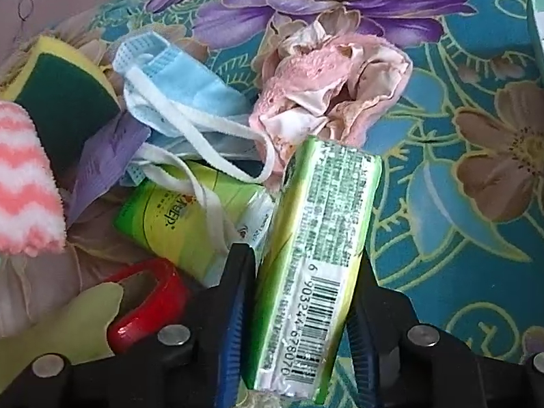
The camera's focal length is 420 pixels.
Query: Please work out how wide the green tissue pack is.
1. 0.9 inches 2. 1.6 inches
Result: 1. 0.9 inches
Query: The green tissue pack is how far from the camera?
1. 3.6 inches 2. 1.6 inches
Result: 1. 3.6 inches
